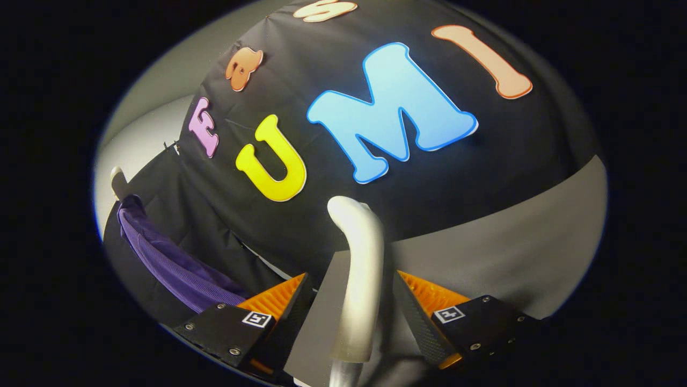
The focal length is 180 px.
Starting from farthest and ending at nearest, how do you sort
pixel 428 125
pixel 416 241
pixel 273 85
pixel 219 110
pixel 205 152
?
pixel 205 152 → pixel 219 110 → pixel 273 85 → pixel 428 125 → pixel 416 241

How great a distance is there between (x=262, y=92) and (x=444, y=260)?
27.21 inches

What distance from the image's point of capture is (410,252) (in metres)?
0.220

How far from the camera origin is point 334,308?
0.215 m

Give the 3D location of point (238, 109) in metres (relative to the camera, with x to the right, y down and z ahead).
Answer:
(-0.433, -0.403, 0.497)

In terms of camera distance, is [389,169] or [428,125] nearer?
[428,125]

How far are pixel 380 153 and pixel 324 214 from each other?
309mm

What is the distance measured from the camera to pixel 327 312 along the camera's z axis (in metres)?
0.215

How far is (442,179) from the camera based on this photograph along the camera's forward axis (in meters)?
0.397

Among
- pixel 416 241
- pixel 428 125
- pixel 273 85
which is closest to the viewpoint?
pixel 416 241

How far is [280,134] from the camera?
1.647ft

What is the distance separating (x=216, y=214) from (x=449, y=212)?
3.666ft

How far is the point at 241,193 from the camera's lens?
2.251 ft

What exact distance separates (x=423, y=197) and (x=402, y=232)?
153 millimetres

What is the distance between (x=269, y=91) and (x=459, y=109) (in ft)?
1.803

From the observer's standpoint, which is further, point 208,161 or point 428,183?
point 208,161

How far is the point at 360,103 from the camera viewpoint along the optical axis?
0.365 meters

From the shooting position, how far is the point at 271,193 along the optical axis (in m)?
0.639

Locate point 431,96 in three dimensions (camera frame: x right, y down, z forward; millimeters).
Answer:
(180, -260, 290)

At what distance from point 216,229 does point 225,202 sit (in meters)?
0.233

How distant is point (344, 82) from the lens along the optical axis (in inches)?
13.49

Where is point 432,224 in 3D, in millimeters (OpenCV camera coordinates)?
(245, 82, 475)

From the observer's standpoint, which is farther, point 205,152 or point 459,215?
point 205,152
